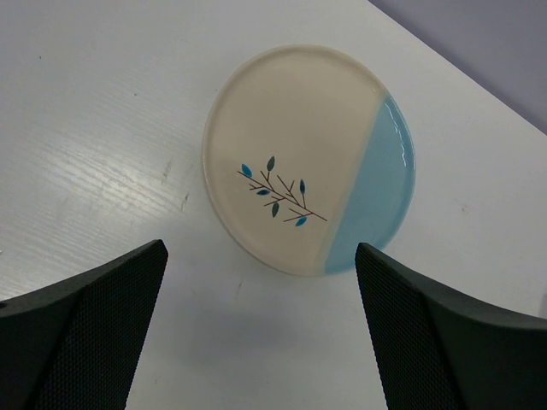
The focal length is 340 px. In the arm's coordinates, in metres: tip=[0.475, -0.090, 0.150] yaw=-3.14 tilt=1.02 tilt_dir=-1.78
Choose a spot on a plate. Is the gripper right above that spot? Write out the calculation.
Plate: pixel (308, 151)
Going straight down, the gripper lands at: (212, 243)
Error right in the image ≈ 0.085 m
Error up in the image ≈ 0.085 m
Image right, in the arm's axes = (cos(yaw), sin(yaw)) = (cos(-3.14), sin(-3.14)) = (-1.000, -0.002)
Image up, in the arm's axes = (-sin(yaw), cos(yaw)) = (0.002, -1.000)
Move = error right × image right + error up × image up = 0.085 × (-1.000, -0.002) + 0.085 × (0.002, -1.000) = (-0.085, -0.085) m
Goal = tip + move = (0.475, -0.090) + (-0.085, -0.085) = (0.390, -0.175) m
Length of the move = √((-0.085)² + (-0.085)²) = 0.120 m
Lined up (within 0.02 m)? 0.120 ≥ 0.02, so no
